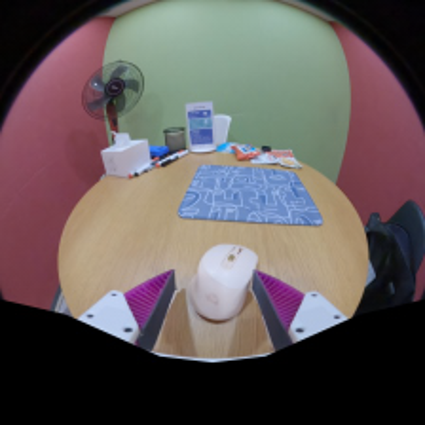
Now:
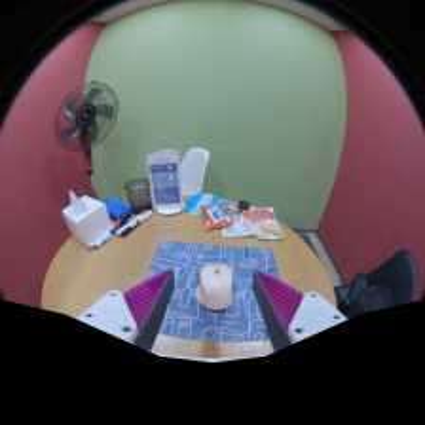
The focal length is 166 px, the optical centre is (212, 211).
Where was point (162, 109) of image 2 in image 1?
[183, 84]
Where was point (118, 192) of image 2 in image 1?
hidden
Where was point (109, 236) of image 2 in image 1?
[149, 166]
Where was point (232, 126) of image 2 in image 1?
[248, 97]
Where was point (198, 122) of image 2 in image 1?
[217, 94]
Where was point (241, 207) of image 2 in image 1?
[264, 150]
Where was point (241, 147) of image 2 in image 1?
[258, 116]
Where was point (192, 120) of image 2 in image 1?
[211, 93]
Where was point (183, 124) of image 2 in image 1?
[203, 96]
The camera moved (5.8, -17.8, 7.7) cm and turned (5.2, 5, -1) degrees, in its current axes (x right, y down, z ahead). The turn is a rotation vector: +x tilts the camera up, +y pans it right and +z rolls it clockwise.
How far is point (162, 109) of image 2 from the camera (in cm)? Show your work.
Same point in image 1: (183, 84)
Lens distortion: too large to triangulate
Estimated depth ≈ 101.4 cm
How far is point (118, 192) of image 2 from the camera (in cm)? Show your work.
Same point in image 1: hidden, so can't triangulate
Estimated depth ≈ 138.0 cm
